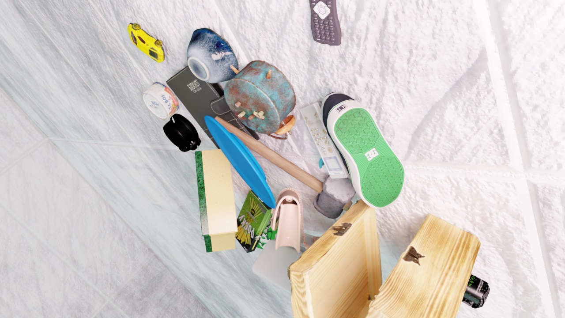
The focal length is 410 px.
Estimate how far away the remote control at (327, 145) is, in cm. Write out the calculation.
Opposite edges: (308, 105), (341, 178)
Actual span across the line of sight ≈ 13.7 cm
Span in the image = √((341 − 308)² + (178 − 105)²) = 80 px
Distance from the camera = focal length × actual span ÷ span in the image = 410 × 13.7 ÷ 80 = 70.2 cm
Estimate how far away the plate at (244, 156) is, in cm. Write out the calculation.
Opposite edges: (206, 115), (275, 207)
Actual span across the line of sight ≈ 22.4 cm
Span in the image = √((275 − 206)² + (207 − 115)²) = 115 px
Distance from the camera = focal length × actual span ÷ span in the image = 410 × 22.4 ÷ 115 = 79.9 cm
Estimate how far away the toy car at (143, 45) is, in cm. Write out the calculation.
Opposite edges: (127, 28), (164, 55)
Actual span across the line of sight ≈ 9.8 cm
Span in the image = √((164 − 127)² + (55 − 28)²) = 46 px
Distance from the camera = focal length × actual span ÷ span in the image = 410 × 9.8 ÷ 46 = 87.3 cm
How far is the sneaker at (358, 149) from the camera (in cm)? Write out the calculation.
Opposite edges: (334, 92), (390, 204)
Actual span across the line of sight ≈ 19.8 cm
Span in the image = √((390 − 334)² + (204 − 92)²) = 125 px
Distance from the camera = focal length × actual span ÷ span in the image = 410 × 19.8 ÷ 125 = 64.9 cm
